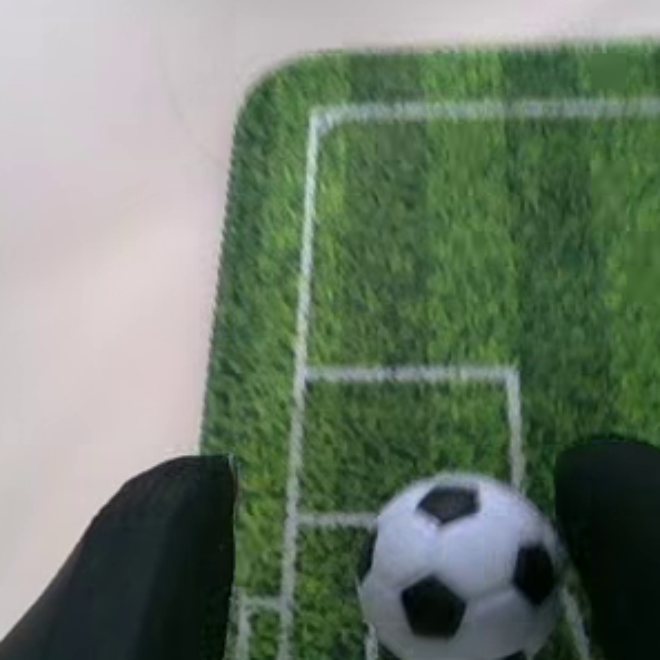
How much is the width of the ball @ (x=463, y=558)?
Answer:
About 2.3 cm.
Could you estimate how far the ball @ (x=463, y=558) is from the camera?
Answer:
It's 9.4 cm away.
